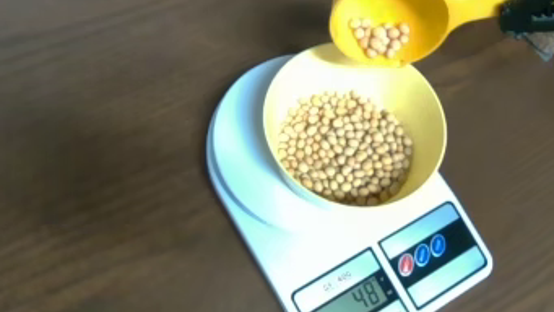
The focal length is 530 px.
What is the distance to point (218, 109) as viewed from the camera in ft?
1.272

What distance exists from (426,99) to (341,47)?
0.089 m

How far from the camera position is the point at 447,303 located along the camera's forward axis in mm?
378

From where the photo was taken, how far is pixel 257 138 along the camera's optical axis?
1.237ft

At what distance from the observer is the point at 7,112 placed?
1.358 feet

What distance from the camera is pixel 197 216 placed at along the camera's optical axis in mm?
391

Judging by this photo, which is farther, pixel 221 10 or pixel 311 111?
pixel 221 10

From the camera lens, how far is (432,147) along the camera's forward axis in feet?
1.146

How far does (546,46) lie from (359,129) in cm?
21.9

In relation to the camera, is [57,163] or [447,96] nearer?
[57,163]

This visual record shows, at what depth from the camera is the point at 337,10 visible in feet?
0.950

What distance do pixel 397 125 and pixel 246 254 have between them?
0.469ft

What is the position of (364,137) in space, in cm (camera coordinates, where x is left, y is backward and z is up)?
(-6.2, -37.3, 1.3)

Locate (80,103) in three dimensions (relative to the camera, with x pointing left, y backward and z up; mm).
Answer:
(153, -422, 40)

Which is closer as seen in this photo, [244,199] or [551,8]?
[551,8]

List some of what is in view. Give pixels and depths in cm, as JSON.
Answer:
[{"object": "scale", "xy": [278, 244], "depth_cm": 36.3}, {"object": "bowl", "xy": [431, 114], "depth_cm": 35.5}, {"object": "yellow scoop", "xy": [389, 13], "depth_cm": 30.0}]

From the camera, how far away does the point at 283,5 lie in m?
0.479

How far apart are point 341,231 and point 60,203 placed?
0.669 ft
